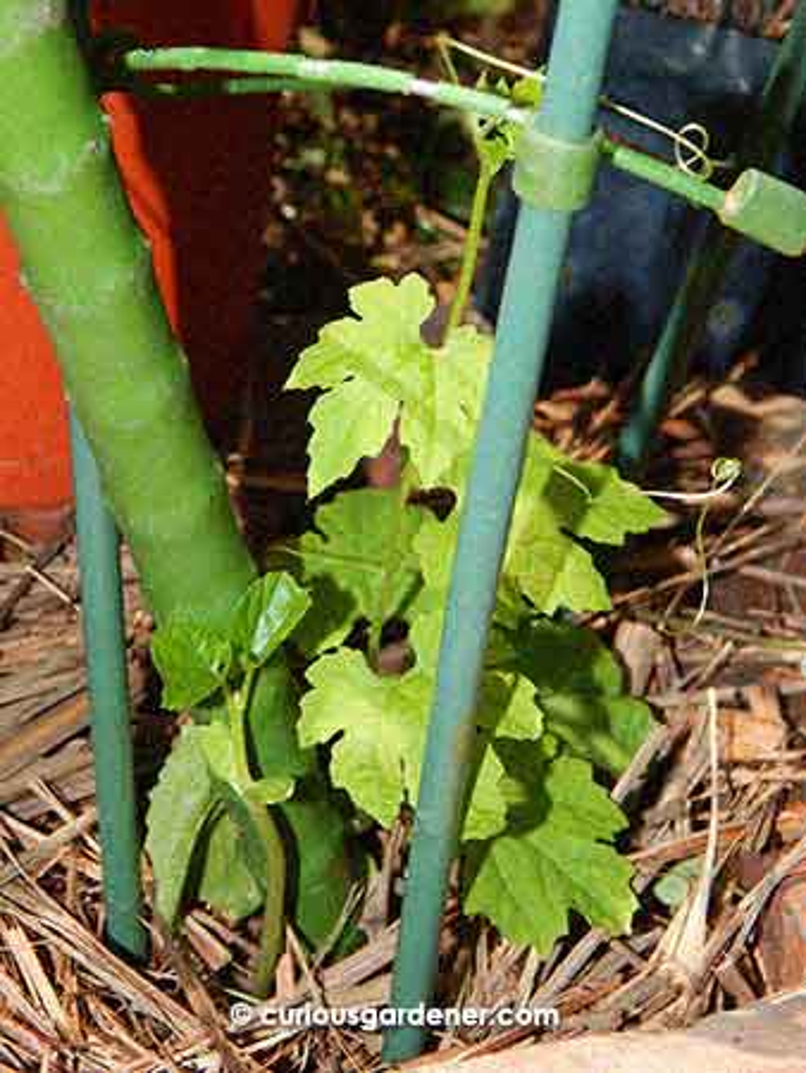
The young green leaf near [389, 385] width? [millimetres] 54
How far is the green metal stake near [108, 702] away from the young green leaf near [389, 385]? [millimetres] 120
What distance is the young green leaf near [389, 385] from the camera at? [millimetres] 573
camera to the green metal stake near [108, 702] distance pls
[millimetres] 627
